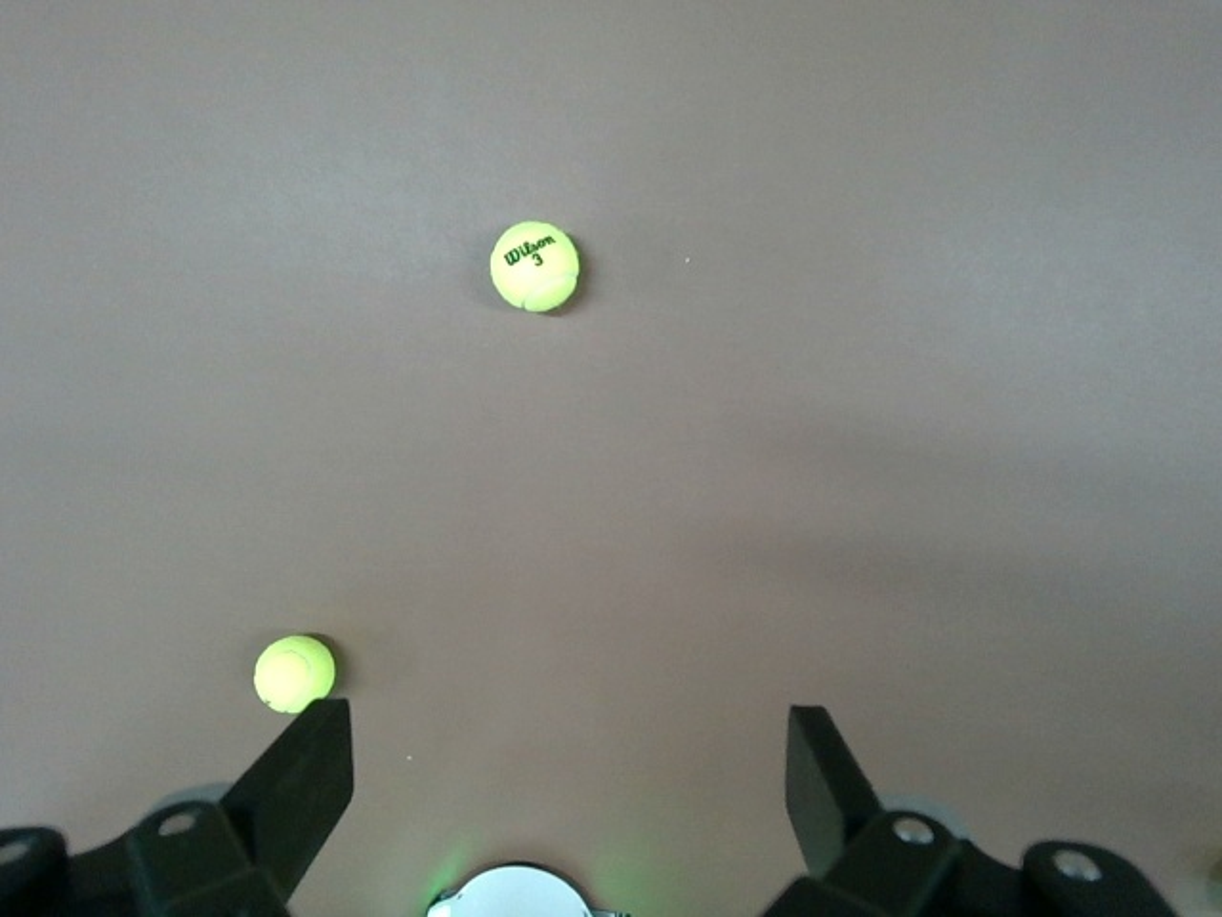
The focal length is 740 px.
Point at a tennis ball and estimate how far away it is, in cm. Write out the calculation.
Location: (537, 266)
Edges: (534, 222), (534, 310)
Size in the image = 310 - 222 = 88 px
True size ≈ 6.6 cm
Depth = focal length · true size / size in the image = 740 · 6.6 / 88 = 55.5 cm
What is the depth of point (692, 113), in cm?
58.6
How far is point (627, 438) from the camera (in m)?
0.64
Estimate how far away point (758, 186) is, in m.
0.59
